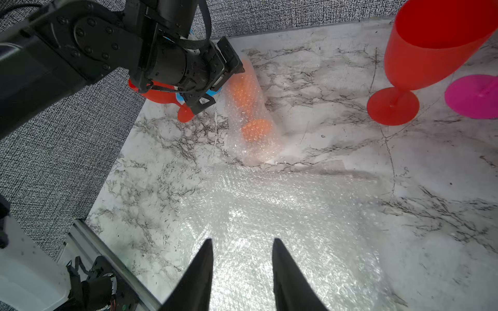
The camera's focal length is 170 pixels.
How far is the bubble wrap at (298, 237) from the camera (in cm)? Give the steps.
Real size ≈ 37.6 cm
Edge pixels: (180, 237), (365, 238)
Size in the image = √((365 - 180)² + (238 - 237)²) = 185 px
Distance = focal length × real size / size in the image = 170 × 37.6 / 185 = 34.6 cm
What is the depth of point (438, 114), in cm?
29.3
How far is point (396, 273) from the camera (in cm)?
24.9
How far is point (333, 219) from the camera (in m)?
0.301
